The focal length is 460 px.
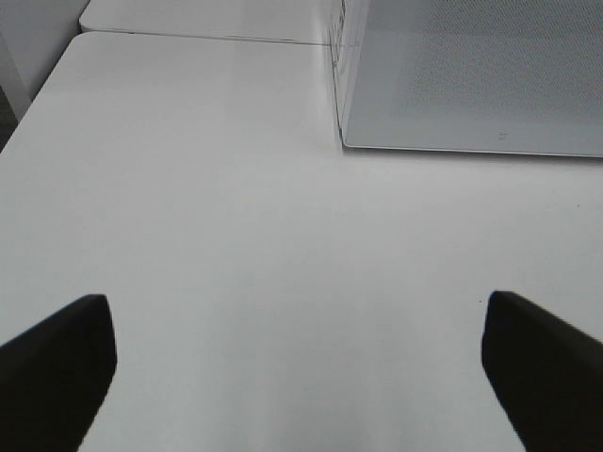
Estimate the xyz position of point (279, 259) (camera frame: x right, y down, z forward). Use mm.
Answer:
(-19, 50, 432)

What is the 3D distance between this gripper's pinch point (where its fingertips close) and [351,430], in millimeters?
252

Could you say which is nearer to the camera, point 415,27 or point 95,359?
point 95,359

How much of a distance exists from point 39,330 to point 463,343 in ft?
1.171

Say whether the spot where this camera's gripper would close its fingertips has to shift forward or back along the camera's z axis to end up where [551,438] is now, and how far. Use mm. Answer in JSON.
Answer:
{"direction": "back", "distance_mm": 27}

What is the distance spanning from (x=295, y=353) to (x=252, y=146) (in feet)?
0.841

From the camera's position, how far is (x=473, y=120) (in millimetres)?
499

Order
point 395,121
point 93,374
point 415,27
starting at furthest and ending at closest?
point 395,121 > point 415,27 > point 93,374

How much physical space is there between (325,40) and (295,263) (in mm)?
416

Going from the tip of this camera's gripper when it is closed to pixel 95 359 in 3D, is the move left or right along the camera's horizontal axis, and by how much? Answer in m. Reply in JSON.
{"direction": "left", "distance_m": 0.048}

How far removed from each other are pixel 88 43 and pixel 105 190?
302mm

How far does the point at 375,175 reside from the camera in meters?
0.516

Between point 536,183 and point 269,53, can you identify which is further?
point 269,53

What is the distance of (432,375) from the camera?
14.41 inches

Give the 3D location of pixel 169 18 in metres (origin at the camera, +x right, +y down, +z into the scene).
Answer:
(-0.202, -0.291, 0.726)

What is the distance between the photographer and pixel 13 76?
56.4 centimetres

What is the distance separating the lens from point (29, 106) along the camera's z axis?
565 millimetres

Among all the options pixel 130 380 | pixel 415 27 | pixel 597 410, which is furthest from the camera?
pixel 415 27

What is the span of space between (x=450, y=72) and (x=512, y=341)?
1.299 ft

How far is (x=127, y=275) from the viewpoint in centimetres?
41.1

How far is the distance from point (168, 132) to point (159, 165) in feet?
0.188

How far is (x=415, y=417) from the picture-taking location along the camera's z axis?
13.51 inches

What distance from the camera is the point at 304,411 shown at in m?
0.341

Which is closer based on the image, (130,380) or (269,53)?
(130,380)

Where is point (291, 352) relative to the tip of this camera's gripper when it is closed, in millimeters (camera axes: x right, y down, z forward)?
(-6, 85, 250)

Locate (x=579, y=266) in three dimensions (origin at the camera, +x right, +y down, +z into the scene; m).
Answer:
(0.266, 0.058, 0.445)

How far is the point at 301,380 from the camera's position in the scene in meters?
0.356
